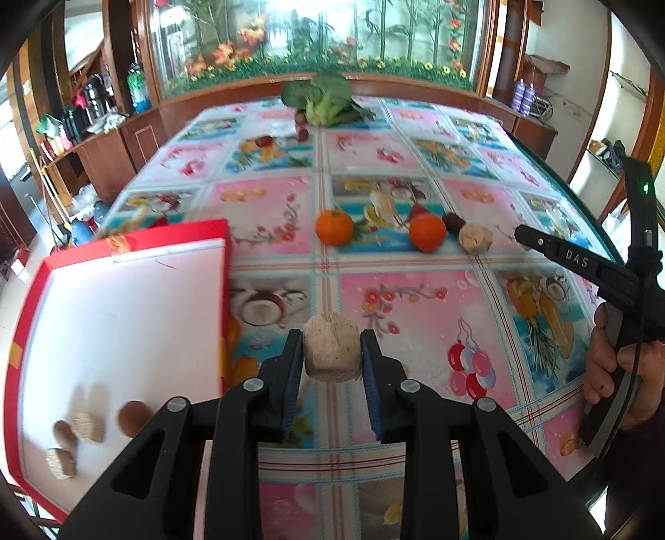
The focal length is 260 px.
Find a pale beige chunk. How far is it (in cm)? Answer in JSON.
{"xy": [331, 351], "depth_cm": 10.1}
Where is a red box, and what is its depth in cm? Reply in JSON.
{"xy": [116, 328], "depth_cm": 14.9}
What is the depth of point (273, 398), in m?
0.074
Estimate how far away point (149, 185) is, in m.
0.280
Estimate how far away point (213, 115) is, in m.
0.465
